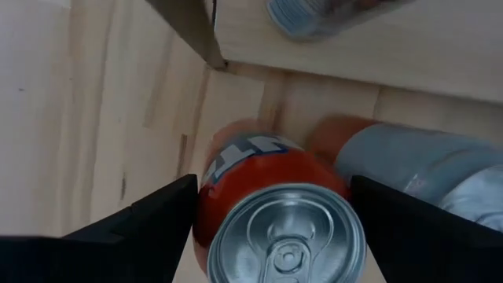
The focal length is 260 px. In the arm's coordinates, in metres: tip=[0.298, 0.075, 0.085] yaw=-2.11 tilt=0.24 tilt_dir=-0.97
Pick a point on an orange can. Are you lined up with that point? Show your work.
Orange can: pixel (274, 228)
Going straight down, the gripper lands at: (276, 188)
Gap right in the image ~ -0.005 m
Gap up in the image ~ -0.004 m
Image right, in the arm's axes = (cos(yaw), sin(yaw)) = (cos(-2.11), sin(-2.11)) = (-0.513, -0.858)
Image up, in the arm's axes = (-sin(yaw), cos(yaw)) = (0.858, -0.513)
Move = gap right * image right + gap up * image up = -0.005 * (-0.513, -0.858) + (-0.004) * (0.858, -0.513) = (-0.001, 0.006) m
New position = tip + move = (0.298, 0.075) + (-0.001, 0.006) = (0.297, 0.081) m
Length of the move = sqrt((-0.001)**2 + 0.006**2) = 0.006 m
Lined up (within 0.02 m)? 0.006 < 0.02, so yes
